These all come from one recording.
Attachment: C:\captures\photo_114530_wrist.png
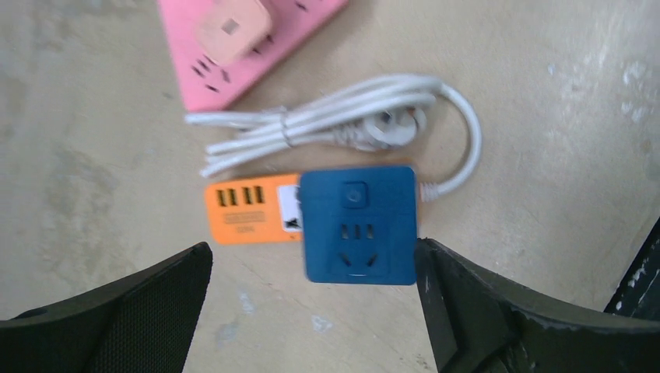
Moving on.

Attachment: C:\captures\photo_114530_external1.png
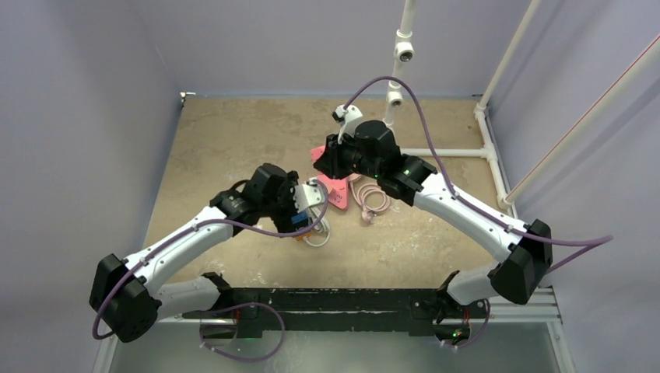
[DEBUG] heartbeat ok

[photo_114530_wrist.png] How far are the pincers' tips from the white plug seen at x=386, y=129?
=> About 96 mm
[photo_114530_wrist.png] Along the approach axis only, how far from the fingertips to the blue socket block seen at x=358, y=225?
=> About 16 mm
